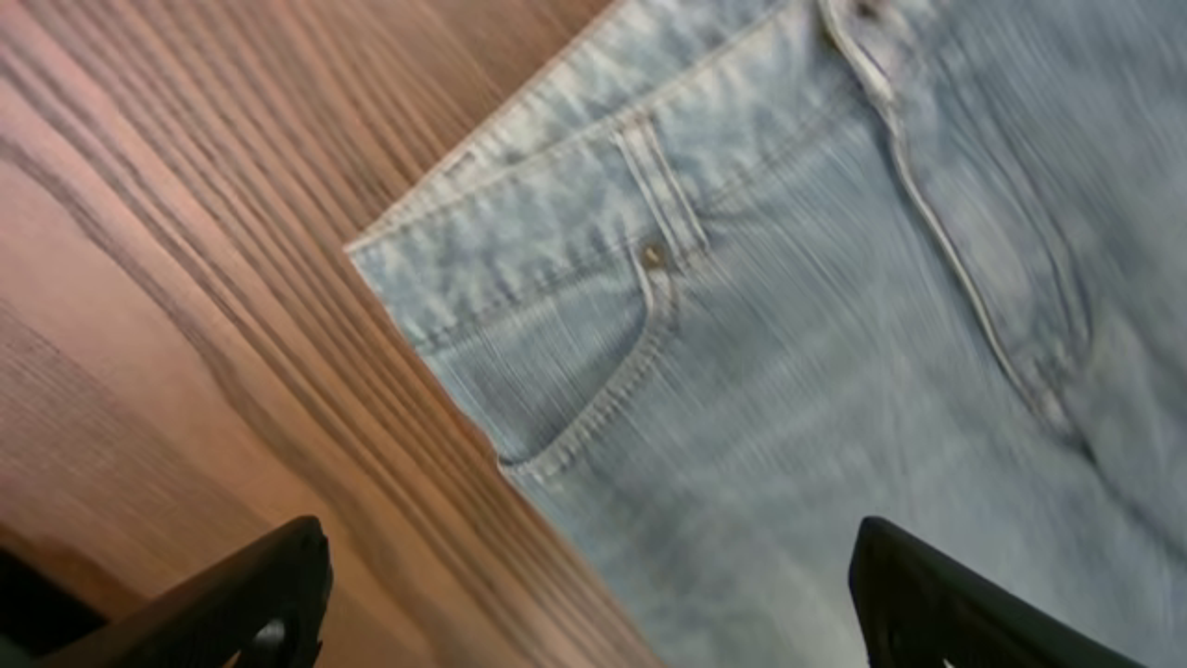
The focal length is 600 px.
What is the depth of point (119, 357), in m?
0.21
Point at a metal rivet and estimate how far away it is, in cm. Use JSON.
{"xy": [653, 258], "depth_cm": 20.9}
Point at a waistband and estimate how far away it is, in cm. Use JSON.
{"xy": [451, 260], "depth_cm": 19.2}
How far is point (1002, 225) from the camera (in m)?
0.22
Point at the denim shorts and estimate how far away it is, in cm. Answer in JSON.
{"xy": [776, 279], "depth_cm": 21.6}
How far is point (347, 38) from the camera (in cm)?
18.4
